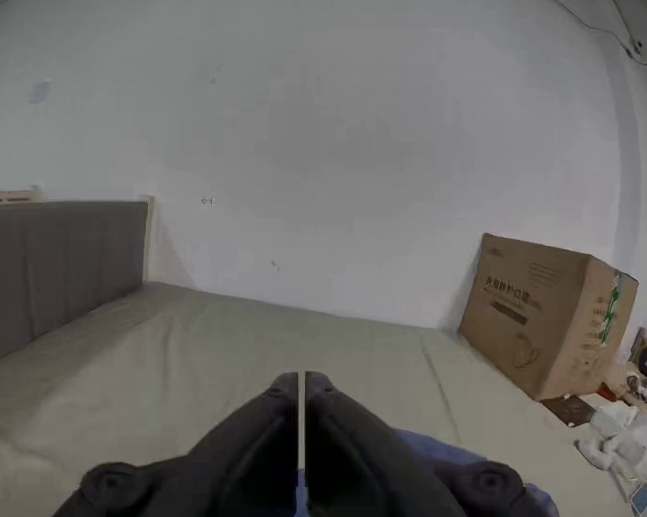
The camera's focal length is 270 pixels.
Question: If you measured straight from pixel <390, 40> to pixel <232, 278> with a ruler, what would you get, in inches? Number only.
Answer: 51.9

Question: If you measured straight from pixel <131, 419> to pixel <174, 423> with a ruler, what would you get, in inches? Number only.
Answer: 3.2

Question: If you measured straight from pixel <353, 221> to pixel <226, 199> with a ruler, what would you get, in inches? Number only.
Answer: 20.9

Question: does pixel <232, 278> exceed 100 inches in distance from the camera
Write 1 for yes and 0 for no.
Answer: 0

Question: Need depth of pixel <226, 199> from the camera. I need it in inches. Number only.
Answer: 41.1

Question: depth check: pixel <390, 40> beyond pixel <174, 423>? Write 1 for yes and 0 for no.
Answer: 1

